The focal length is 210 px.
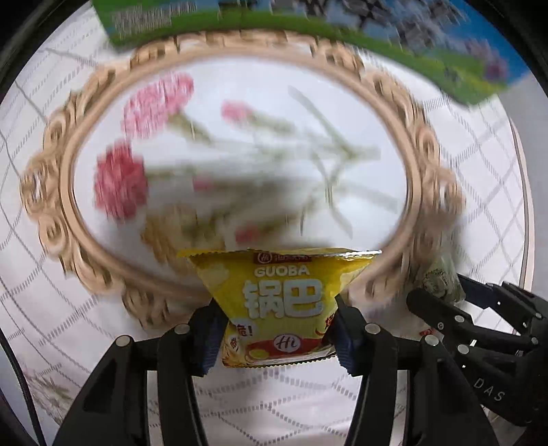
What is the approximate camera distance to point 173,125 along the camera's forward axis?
0.093 metres

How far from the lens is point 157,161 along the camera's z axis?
0.096 m

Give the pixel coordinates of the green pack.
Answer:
[440,279]

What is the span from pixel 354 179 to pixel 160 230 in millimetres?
109

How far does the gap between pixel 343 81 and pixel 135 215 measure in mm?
143

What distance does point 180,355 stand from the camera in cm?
6.0

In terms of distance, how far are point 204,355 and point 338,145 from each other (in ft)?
0.381

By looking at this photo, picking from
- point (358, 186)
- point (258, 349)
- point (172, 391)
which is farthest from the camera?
point (358, 186)

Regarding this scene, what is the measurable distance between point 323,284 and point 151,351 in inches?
2.98

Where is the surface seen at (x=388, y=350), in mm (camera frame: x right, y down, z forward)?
(43, 45, 61)

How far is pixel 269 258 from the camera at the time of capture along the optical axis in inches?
3.11

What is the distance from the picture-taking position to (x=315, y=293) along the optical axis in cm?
8.0

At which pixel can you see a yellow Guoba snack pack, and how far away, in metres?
(284, 294), 0.080 metres

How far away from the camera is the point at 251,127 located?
0.098 metres

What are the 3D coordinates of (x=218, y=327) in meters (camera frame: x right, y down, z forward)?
(-0.024, 0.042, 0.084)

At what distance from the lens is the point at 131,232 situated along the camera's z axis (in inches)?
4.01

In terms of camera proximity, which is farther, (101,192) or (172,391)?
(101,192)

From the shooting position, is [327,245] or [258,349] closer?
[258,349]

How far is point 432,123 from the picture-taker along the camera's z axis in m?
0.109
